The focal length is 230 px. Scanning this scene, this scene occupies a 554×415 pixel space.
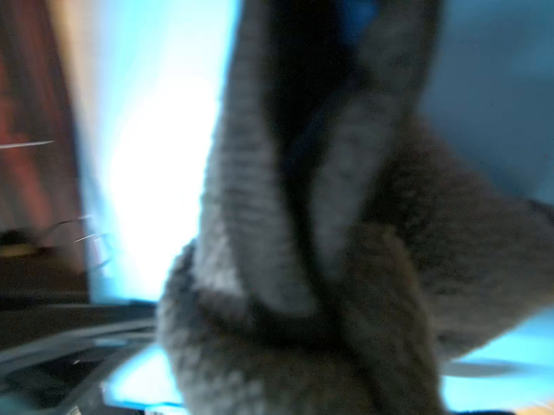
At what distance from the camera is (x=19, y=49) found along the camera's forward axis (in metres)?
0.340

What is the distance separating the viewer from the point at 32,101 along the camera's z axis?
374 mm

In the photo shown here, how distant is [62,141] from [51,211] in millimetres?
146

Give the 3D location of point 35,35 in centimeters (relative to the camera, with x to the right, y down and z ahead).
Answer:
(-39.7, -26.3, 34.8)

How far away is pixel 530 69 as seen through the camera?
0.082 meters

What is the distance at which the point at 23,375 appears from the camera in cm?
8.2

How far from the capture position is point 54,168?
0.436 meters

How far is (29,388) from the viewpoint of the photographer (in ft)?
0.276

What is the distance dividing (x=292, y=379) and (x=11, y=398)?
0.364 ft

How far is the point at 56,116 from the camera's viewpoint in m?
0.407

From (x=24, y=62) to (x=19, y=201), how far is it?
0.239 meters

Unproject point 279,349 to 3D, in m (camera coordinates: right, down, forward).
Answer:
(0.000, 0.035, 0.061)

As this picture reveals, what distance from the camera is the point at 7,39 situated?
1.074 feet

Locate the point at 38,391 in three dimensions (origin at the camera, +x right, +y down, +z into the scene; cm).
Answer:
(-9.6, 6.9, 8.6)

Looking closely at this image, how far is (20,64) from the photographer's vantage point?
0.347 m
